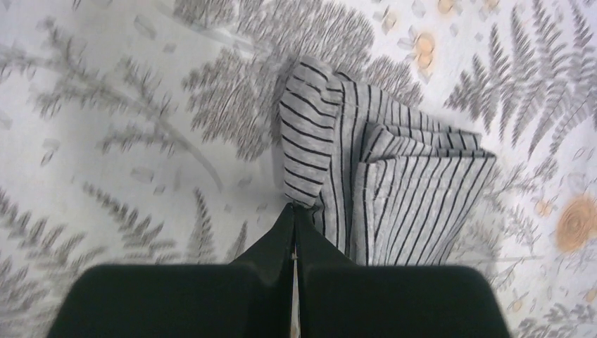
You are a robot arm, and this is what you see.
the surface at (x=274, y=201) depth value (m) = 0.148
closest between the surface at (x=436, y=163) and the surface at (x=86, y=249) = surface at (x=86, y=249)
excess range of the surface at (x=570, y=296) relative to the surface at (x=448, y=97) (m) = 0.075
range to the surface at (x=548, y=160) (m) = 0.205
measured depth of the surface at (x=403, y=94) (m) = 0.159
dist the surface at (x=436, y=163) to the surface at (x=548, y=160) (m) = 0.106
the surface at (x=448, y=97)–the surface at (x=570, y=296) distance (m) = 0.211
